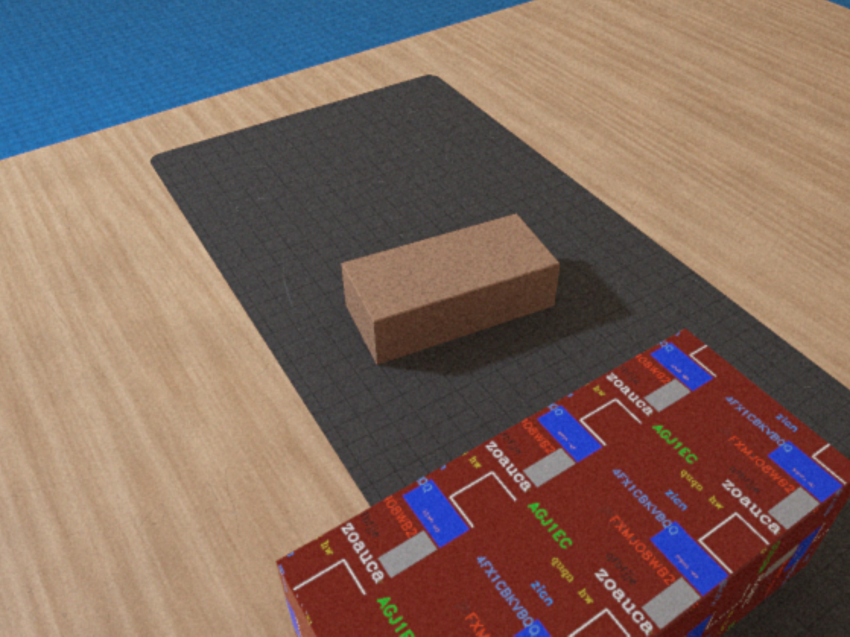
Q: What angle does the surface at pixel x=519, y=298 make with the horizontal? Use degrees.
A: 90
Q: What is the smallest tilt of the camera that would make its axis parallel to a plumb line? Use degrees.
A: 45
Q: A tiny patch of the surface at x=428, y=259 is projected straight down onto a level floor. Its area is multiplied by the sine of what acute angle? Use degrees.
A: 90
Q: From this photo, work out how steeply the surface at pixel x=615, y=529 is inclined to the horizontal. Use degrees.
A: 0
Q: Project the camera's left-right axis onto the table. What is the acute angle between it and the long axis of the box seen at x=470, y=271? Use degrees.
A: 24
